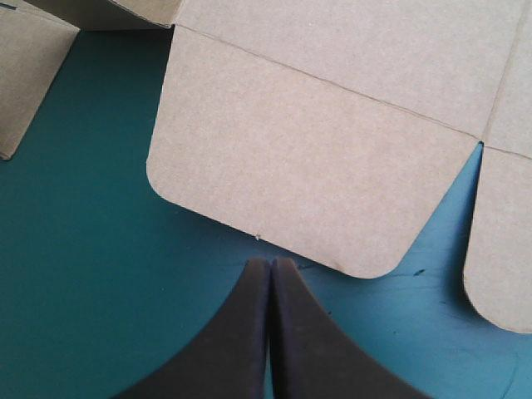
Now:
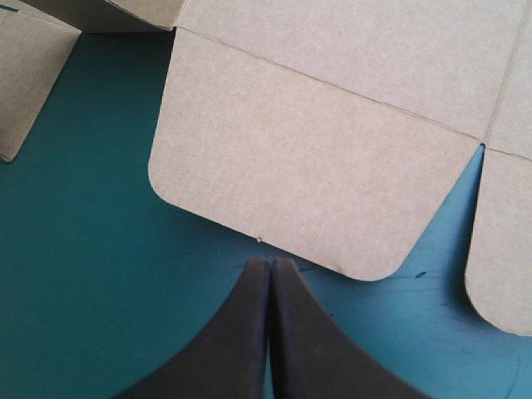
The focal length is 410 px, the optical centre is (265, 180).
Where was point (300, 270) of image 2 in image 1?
[299, 268]
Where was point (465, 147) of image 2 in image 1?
[463, 145]
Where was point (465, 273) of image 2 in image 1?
[463, 271]
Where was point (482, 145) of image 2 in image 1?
[481, 143]
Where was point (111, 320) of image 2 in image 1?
[109, 318]
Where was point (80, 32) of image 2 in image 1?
[78, 29]
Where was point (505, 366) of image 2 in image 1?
[504, 364]
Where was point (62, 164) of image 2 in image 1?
[61, 162]
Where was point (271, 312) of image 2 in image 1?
on the gripper
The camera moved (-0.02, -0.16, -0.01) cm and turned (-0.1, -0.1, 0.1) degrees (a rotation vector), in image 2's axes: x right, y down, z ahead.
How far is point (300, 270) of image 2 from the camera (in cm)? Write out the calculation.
In image 1: (299, 268)
Lens distortion: small
Corrected for the turn = (299, 268) rotated by (0.1, 0.1, -0.1) degrees = (300, 267)
Disparity in y = 267 - 270 = -3 px, too small to triangulate
Estimated depth ≈ 22.0 cm
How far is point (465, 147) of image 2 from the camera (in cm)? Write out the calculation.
In image 1: (463, 145)
Lens distortion: small
Corrected for the turn = (463, 145) rotated by (0.1, 0.1, -0.1) degrees = (464, 144)
Disparity in y = 144 - 147 = -3 px, too small to triangulate
Estimated depth ≈ 22.0 cm
